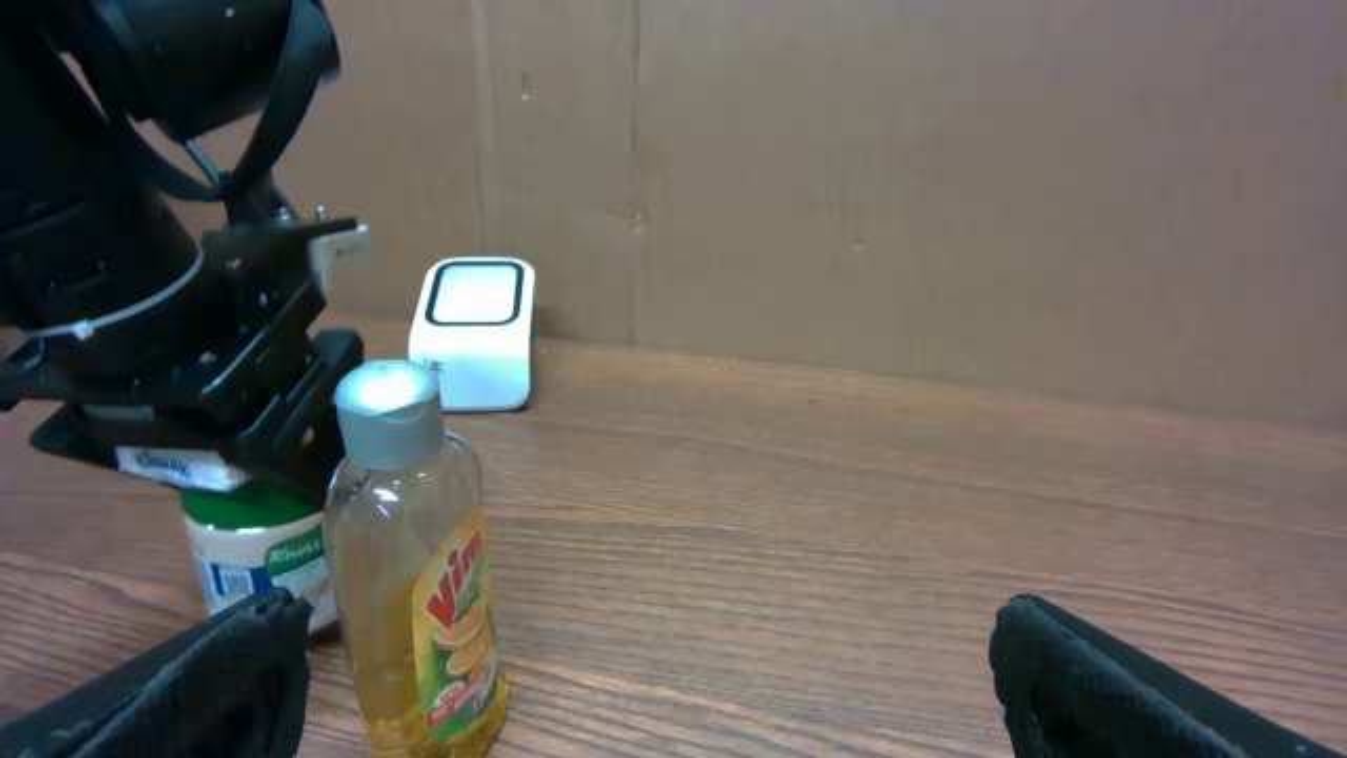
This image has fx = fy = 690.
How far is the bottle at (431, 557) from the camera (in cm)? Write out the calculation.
Actual size ≈ 5.0 cm
Edges: (331, 570), (486, 551)
Size in pixels = √((486 − 331)² + (570 − 551)²) = 156 px
Depth = focal length × actual size ÷ size in pixels = 690 × 5.0 ÷ 156 = 22.1 cm
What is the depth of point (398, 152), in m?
0.63
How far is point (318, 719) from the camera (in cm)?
28.5
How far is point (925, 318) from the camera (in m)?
0.59
